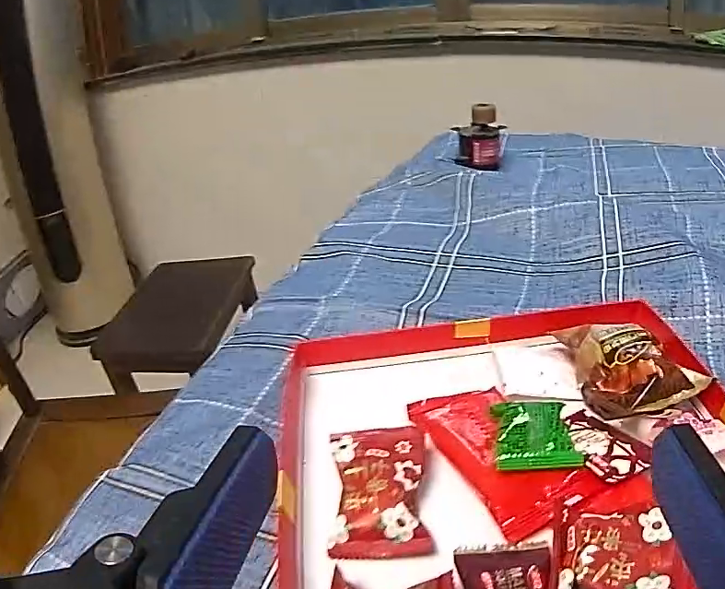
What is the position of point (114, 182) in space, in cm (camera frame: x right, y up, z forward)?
(-99.7, 42.9, 207.4)

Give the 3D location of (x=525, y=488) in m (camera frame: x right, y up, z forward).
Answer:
(0.080, -0.100, 0.269)

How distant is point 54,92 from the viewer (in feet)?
5.257

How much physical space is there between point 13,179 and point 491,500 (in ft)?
6.427

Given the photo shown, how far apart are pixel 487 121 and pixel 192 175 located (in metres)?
1.451

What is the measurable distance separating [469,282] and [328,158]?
4.352ft

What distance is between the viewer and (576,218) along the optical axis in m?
0.521

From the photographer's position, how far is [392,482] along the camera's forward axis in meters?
0.279

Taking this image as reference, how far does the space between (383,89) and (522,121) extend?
41.1cm

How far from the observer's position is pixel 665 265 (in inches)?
16.89

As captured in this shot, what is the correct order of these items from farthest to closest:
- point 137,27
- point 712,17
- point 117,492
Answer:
point 137,27, point 712,17, point 117,492

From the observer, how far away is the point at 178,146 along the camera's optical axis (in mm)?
1900

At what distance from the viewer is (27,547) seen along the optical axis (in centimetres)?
58.4

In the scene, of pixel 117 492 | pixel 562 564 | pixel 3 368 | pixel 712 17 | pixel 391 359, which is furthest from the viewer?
pixel 712 17

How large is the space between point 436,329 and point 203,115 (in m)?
1.656

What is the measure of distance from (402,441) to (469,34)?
137.4cm

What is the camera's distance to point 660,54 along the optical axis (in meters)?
1.246

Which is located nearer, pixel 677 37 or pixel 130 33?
pixel 677 37

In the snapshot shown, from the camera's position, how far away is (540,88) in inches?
55.16

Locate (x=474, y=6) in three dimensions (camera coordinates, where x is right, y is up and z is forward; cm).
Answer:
(30.1, 83.8, 148.0)

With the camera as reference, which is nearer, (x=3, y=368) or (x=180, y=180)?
(x=3, y=368)

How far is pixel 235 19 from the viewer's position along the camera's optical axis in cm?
180.1
